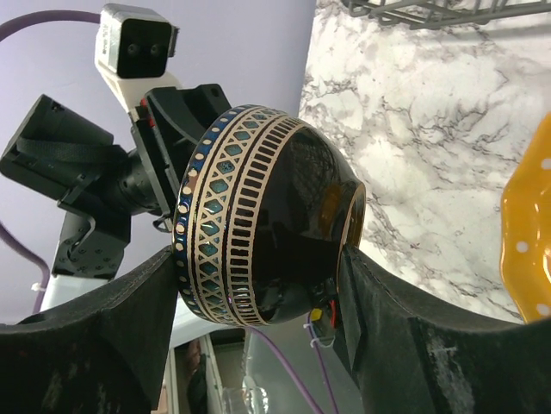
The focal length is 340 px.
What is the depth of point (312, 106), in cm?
59.5
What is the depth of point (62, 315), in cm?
7.8
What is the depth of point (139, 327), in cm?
10.0
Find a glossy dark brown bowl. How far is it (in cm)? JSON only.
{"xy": [272, 202], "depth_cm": 12.5}
